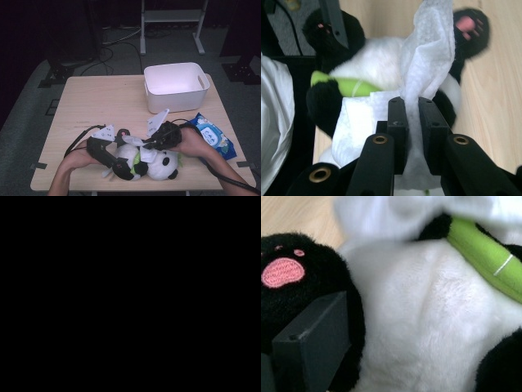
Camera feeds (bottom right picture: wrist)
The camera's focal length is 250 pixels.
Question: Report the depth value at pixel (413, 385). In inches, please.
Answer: About 4.3 in.

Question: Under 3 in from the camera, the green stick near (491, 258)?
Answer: no

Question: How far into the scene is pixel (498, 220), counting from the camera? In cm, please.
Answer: Pixel (498, 220) sits about 12.4 cm away.

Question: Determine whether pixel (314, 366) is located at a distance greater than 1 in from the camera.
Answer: yes

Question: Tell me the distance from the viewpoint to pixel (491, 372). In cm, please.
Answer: Pixel (491, 372) sits about 8.7 cm away.

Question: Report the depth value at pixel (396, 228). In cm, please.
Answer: 13.0 cm from the camera.

